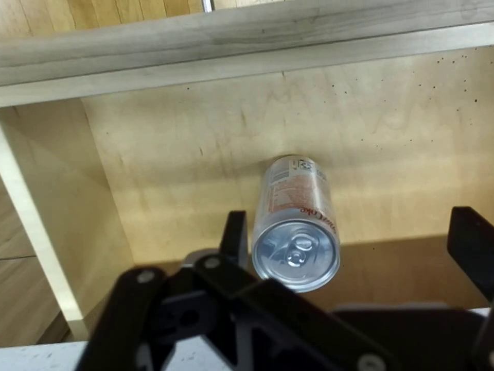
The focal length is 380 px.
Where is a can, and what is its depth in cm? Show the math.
Position in the image: (300, 198)
Edge pixels: (254, 223), (335, 223)
Apparent size = 335 - 254 = 81 px
Physical size ~ 5.0 cm
Depth = focal length * physical size / apparent size = 380 * 5.0 / 81 = 23.5 cm
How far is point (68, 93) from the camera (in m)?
0.198
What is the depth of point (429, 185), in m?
0.318
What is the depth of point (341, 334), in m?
0.077
